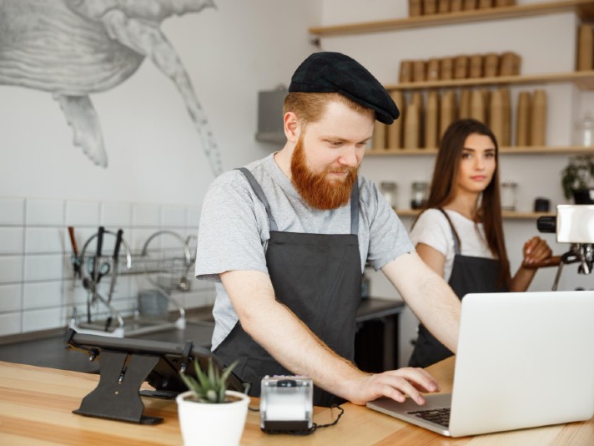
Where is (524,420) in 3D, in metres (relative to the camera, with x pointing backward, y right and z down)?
(-1.33, 0.41, 0.36)

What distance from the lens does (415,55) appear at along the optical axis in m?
4.83

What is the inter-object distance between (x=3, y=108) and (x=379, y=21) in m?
2.74

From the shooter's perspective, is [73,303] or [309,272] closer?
[309,272]

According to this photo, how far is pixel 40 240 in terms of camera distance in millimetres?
2941

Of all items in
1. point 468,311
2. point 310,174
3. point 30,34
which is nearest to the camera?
point 468,311

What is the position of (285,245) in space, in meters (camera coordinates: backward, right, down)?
(-1.91, -0.03, 0.06)

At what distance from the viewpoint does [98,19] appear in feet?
10.6

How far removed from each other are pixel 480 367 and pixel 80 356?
1803mm

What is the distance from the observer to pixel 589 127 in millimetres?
4236

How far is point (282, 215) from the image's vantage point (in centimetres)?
192

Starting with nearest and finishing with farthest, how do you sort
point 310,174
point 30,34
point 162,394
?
point 162,394 → point 310,174 → point 30,34

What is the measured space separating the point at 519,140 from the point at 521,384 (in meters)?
3.24

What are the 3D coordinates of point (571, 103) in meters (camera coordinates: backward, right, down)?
(-4.28, 1.60, -0.69)

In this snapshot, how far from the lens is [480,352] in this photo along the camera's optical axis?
1235mm

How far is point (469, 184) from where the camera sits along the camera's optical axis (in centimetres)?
287

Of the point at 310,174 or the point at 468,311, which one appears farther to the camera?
the point at 310,174

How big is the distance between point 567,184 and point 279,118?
167 centimetres

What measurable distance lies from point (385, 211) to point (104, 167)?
163 cm

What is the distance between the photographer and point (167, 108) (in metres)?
3.64

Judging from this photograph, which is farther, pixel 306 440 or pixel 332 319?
pixel 332 319

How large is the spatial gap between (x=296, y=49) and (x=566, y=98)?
1707mm

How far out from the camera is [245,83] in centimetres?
429
